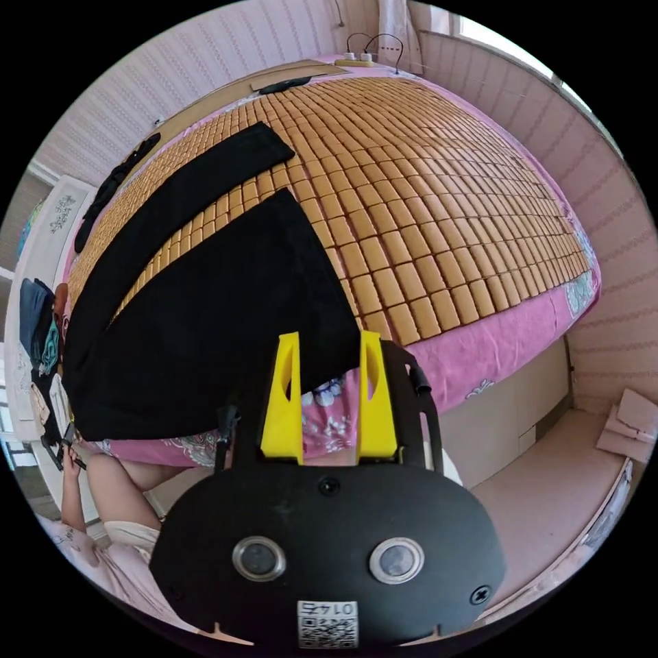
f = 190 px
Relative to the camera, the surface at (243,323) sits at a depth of 19.5 centimeters.
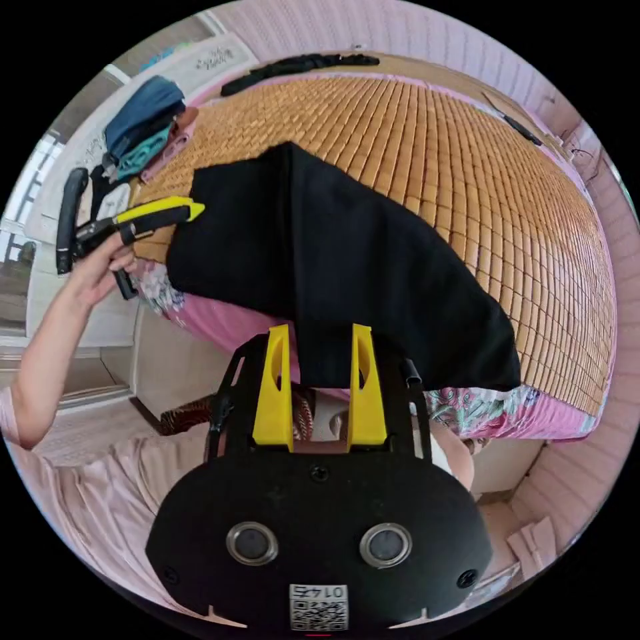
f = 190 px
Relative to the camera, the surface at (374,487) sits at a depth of 3.9 centimeters.
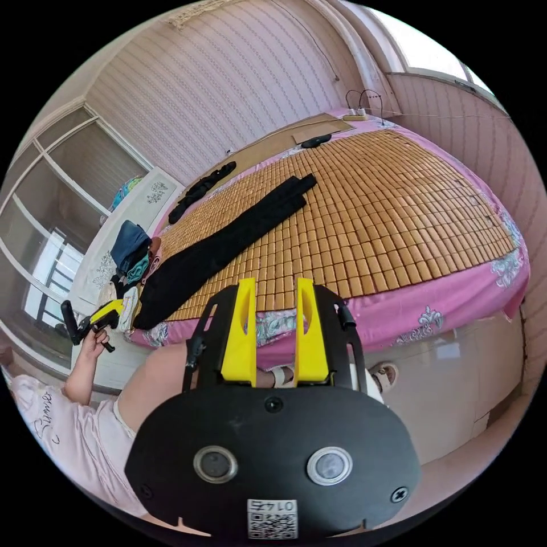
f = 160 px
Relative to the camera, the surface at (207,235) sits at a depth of 73.6 centimeters.
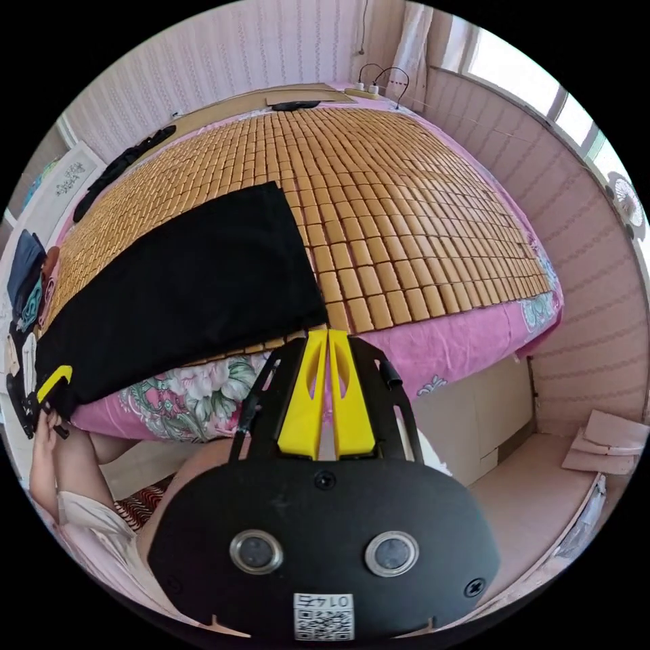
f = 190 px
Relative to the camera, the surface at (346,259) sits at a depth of 23.0 centimeters.
